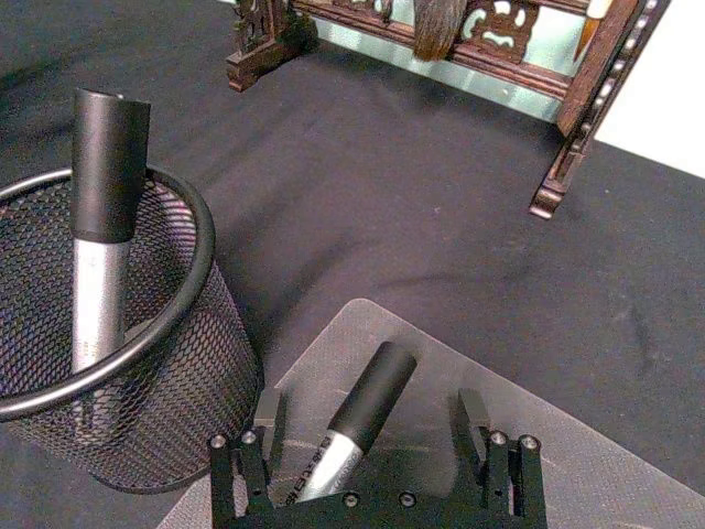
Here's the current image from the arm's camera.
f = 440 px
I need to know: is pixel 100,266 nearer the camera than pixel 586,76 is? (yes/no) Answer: yes
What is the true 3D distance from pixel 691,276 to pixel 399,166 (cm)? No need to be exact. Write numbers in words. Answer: eighteen centimetres
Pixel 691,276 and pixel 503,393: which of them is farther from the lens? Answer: pixel 691,276
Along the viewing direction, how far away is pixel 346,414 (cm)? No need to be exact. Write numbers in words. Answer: seventeen centimetres
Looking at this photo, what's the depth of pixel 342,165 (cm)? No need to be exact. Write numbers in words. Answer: twenty-nine centimetres
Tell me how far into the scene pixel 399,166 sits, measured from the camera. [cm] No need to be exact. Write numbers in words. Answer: twenty-nine centimetres
